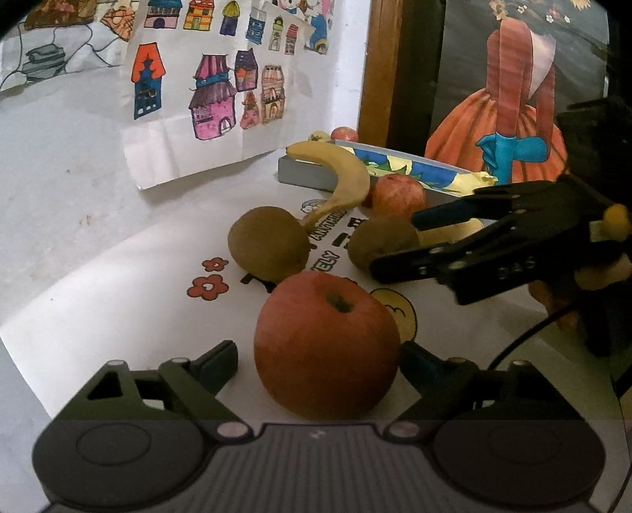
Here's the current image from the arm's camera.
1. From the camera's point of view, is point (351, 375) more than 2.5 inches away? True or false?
True
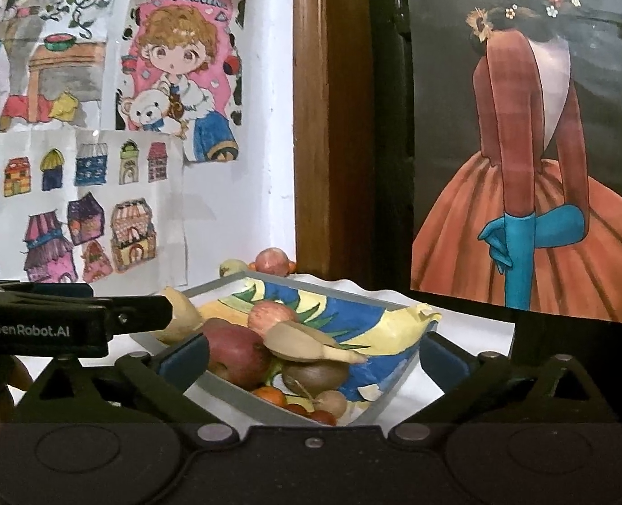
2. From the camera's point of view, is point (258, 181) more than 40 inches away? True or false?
False
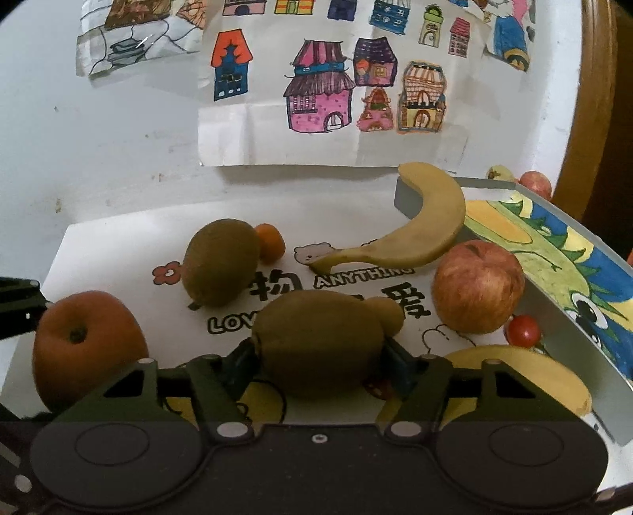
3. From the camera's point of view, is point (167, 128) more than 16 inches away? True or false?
False
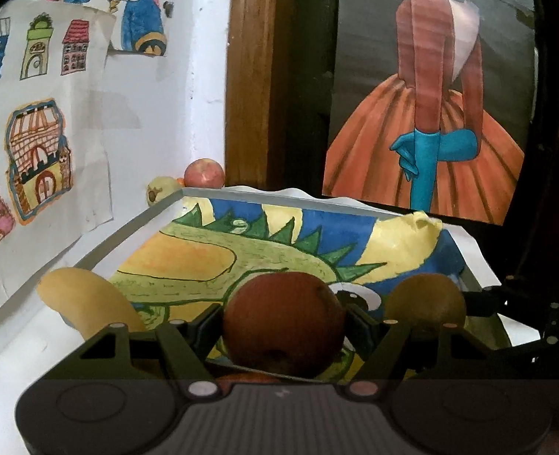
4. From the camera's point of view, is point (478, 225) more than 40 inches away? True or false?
False
